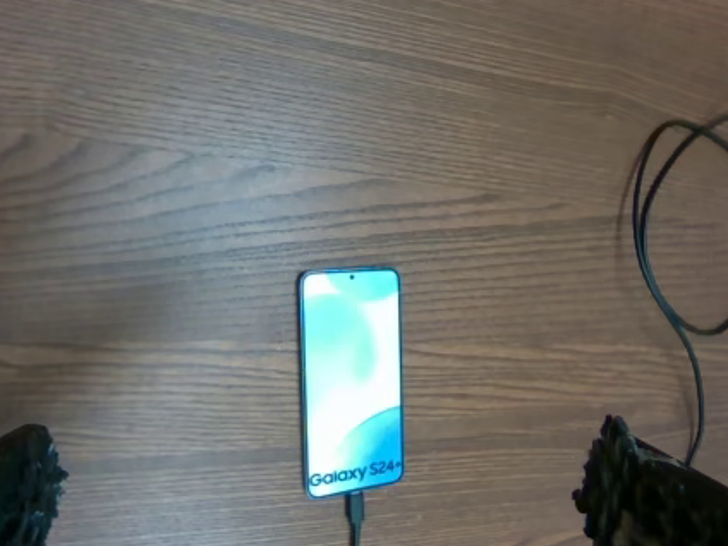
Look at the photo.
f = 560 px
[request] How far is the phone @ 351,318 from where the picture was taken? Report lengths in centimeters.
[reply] It's roughly 39cm from the lens.
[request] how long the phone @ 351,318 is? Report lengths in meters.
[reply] About 0.16m, I think.
